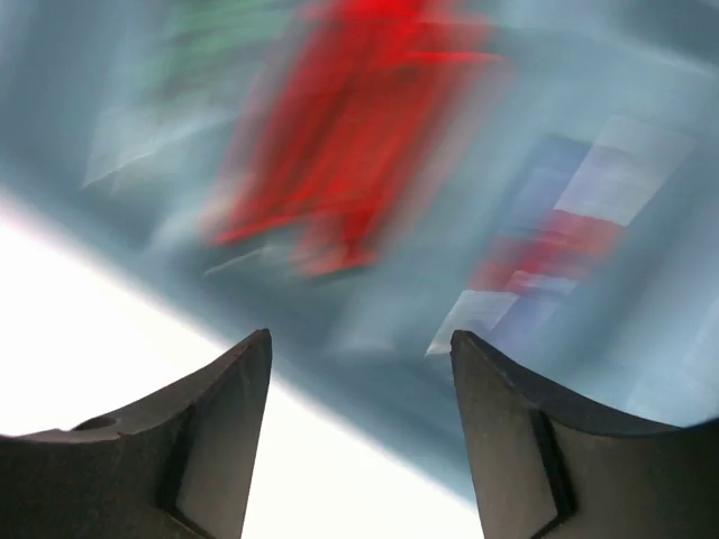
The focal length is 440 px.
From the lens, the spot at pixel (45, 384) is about 34.3 cm away.
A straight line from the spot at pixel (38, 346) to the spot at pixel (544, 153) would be 39.0 cm long.
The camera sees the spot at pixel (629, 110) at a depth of 25.7 cm.
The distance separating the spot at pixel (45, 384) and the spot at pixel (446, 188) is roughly 33.9 cm.
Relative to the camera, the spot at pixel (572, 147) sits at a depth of 26.3 cm.
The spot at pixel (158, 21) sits 27.9 cm from the camera.
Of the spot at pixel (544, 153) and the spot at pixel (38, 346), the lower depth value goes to the spot at pixel (544, 153).
